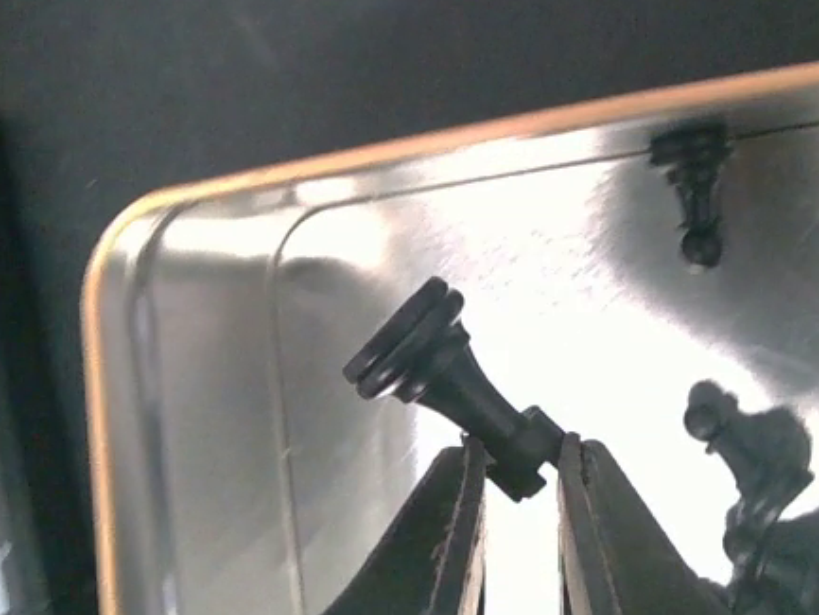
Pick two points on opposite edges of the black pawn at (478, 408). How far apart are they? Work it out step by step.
True size ≈ 2.9 cm
Edge pixels: (386, 322), (539, 465)
Size in the image = √((539 - 386)² + (465 - 322)²) = 209 px
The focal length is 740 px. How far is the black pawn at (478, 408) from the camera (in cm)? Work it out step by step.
Distance from the camera = focal length × true size / size in the image = 740 × 2.9 / 209 = 10.3 cm
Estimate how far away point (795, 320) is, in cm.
14.0
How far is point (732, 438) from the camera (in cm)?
14.3
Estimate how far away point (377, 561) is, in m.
0.063
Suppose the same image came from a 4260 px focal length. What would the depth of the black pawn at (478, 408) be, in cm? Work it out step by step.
Distance from the camera = focal length × true size / size in the image = 4260 × 2.9 / 209 = 59.1 cm
